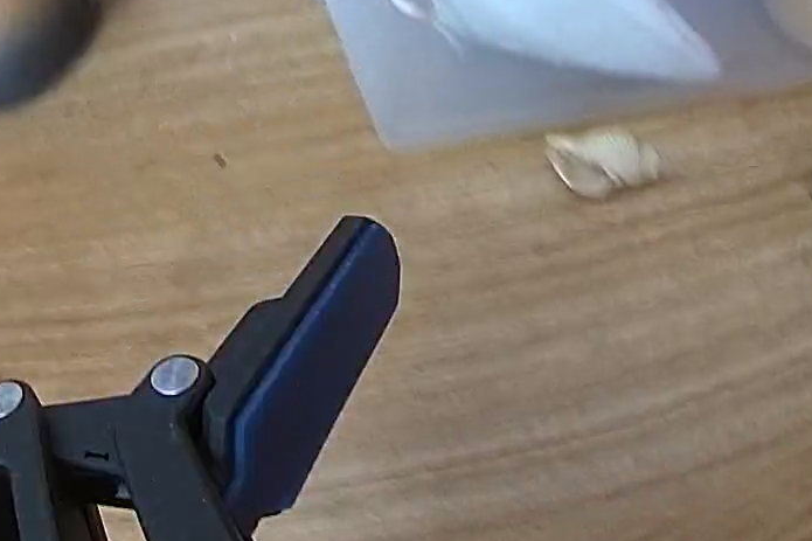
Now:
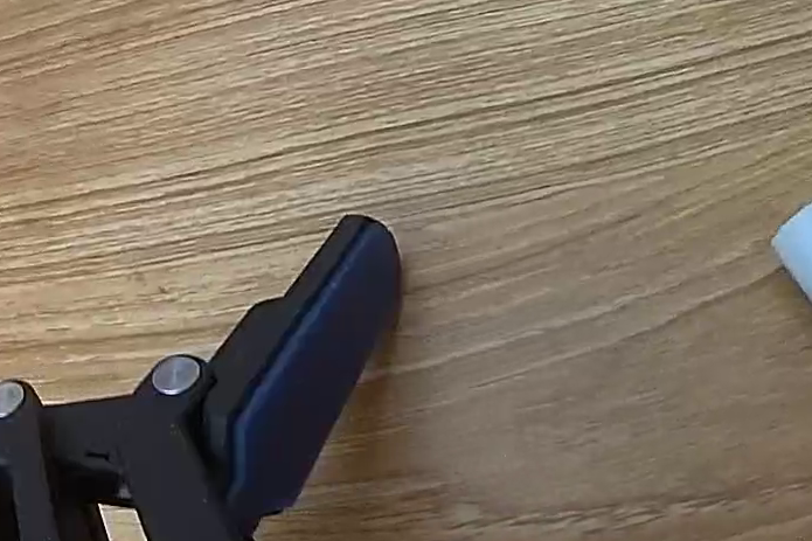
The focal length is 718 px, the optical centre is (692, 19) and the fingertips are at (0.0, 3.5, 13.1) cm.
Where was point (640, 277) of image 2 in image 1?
out of view
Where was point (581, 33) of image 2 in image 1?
[596, 371]
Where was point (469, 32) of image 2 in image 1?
[500, 370]
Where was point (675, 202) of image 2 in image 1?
[686, 520]
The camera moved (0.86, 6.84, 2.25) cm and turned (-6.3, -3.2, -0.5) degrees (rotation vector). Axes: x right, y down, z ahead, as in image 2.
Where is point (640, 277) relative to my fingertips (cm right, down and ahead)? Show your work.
In image 1: out of view, so can't triangulate
Depth by eye: about 11.7 cm
Right of the camera: about -0.9 cm
Down from the camera: about 4.4 cm
Offset = (right, down, depth) - fingertips = (-0.9, 4.4, 11.7) - (0.0, 3.5, 13.1) = (-0.9, 0.9, -1.4) cm
Between the fingers? yes
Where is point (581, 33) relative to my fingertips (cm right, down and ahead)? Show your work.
In image 1: (596, 371)
Lens distortion: too large to triangulate
Depth by eye: about 15.5 cm
Right of the camera = (x - centre x) * depth / focal length = (581 - 692) * 15.5 / 718 = -2.4 cm
Down from the camera = (y - centre y) * depth / focal length = (33 - 19) * 15.5 / 718 = 0.3 cm
Offset = (right, down, depth) - fingertips = (-2.4, 0.3, 15.5) - (0.0, 3.5, 13.1) = (-2.4, -3.2, 2.4) cm
Between the fingers? no
